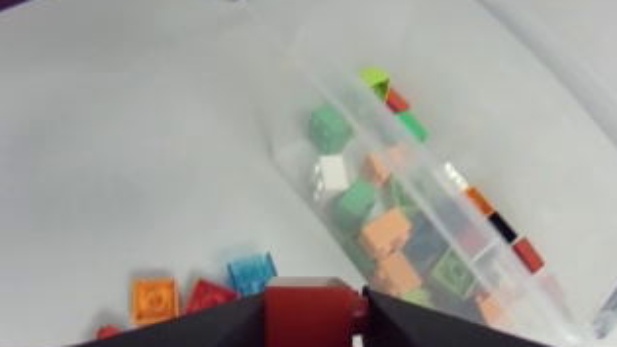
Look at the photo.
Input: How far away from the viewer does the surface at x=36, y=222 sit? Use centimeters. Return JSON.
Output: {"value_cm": 32.3}
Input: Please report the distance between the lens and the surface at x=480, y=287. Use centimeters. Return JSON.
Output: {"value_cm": 20.5}
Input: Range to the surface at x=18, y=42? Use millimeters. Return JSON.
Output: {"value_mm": 436}
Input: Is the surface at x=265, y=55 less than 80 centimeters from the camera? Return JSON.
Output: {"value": true}
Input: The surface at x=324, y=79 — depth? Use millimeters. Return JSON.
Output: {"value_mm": 223}
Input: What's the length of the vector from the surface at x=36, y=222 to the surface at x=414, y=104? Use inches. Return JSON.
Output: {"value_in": 14.0}
